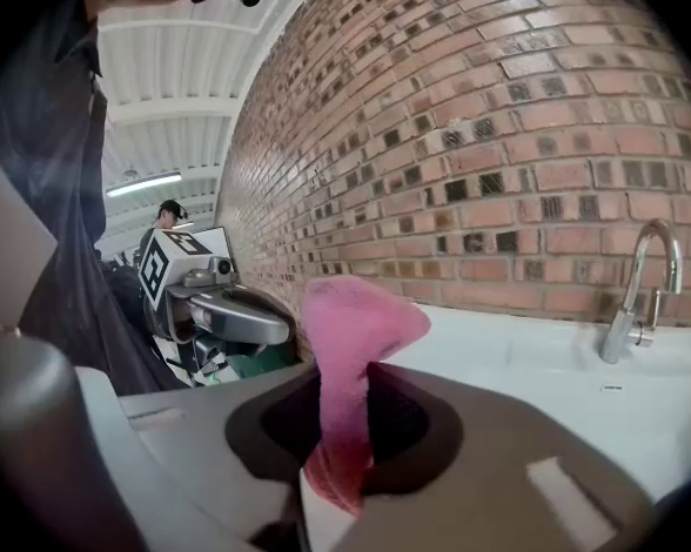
| camera-to-point (222,167) distance (centimetres) | 226.2 |
| range point (185,266) to point (443,150) (centimetres) | 51.5 |
| depth at point (185,266) (centimetres) | 15.4 |
| point (257,127) observed depth (centimetres) | 98.2 |
| nearer item, point (267,148) vs point (456,189) | point (456,189) |
